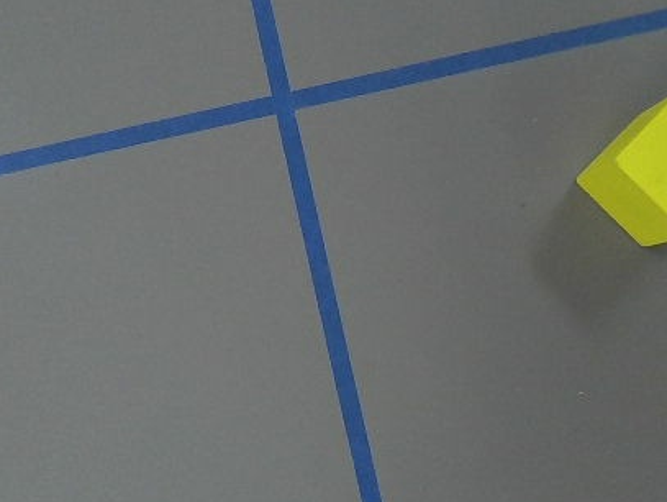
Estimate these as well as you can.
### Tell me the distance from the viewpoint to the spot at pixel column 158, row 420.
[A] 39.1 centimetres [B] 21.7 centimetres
A

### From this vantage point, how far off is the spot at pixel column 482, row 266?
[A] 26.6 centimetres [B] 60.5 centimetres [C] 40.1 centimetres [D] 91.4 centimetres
C

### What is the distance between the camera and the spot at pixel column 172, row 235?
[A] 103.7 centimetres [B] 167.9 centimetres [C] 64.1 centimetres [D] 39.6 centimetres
D

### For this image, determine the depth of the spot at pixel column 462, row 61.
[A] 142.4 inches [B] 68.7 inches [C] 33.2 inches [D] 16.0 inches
D

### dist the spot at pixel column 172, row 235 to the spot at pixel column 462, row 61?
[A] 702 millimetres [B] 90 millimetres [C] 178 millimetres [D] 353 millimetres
C

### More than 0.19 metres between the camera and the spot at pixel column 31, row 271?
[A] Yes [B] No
A

